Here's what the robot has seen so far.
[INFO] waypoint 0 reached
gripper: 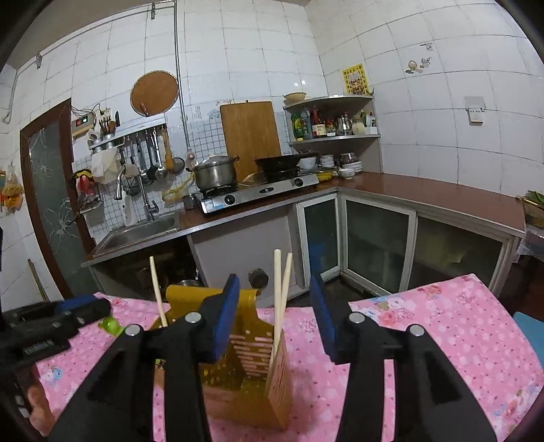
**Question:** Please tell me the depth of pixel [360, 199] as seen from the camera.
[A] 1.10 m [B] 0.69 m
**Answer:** A

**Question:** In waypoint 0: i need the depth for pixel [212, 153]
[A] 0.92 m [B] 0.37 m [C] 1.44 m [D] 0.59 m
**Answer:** C

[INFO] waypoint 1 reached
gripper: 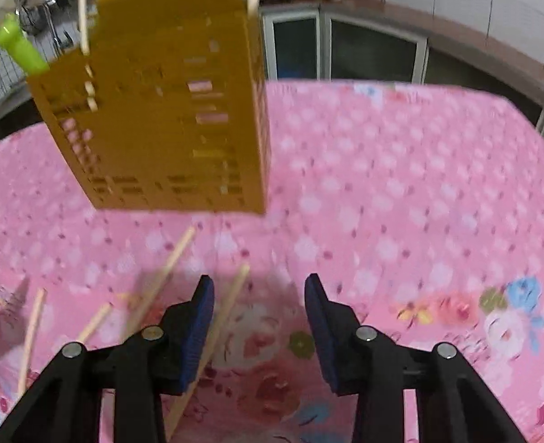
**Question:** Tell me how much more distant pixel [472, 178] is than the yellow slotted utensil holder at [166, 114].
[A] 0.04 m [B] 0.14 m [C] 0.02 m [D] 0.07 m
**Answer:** D

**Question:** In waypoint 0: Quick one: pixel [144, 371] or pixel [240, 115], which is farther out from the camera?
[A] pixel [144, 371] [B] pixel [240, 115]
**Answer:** B

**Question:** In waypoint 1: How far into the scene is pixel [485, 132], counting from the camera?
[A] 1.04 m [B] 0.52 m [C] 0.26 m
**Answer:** C

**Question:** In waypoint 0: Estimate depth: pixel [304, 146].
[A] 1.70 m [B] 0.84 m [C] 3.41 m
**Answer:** A

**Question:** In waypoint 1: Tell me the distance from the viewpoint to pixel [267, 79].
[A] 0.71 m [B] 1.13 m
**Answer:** B

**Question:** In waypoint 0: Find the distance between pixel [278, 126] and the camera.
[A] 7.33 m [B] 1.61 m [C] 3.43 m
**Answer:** B

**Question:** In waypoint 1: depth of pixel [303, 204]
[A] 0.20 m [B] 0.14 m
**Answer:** A

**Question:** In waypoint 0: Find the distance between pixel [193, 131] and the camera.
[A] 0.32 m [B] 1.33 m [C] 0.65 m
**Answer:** B

